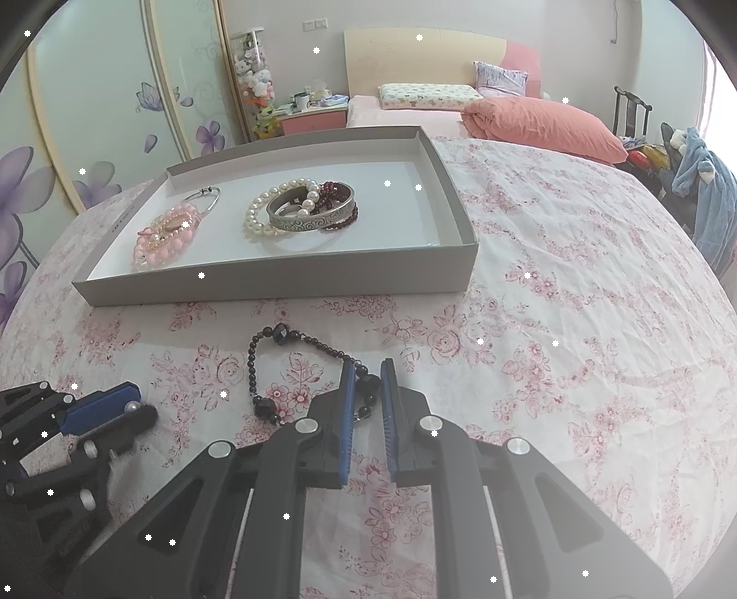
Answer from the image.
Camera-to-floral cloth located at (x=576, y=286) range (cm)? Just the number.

15.2

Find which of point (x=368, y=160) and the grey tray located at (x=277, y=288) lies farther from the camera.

point (x=368, y=160)

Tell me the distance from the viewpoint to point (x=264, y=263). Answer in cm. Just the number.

13.5

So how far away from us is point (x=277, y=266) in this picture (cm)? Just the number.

13.6

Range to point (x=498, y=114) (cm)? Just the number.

81.7

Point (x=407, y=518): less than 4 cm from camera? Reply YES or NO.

NO

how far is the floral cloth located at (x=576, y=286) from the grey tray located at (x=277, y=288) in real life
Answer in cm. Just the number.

18.8

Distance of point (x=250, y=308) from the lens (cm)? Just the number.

15.9

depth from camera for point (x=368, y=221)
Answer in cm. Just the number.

20.2

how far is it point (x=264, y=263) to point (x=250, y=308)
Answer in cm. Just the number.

3.8

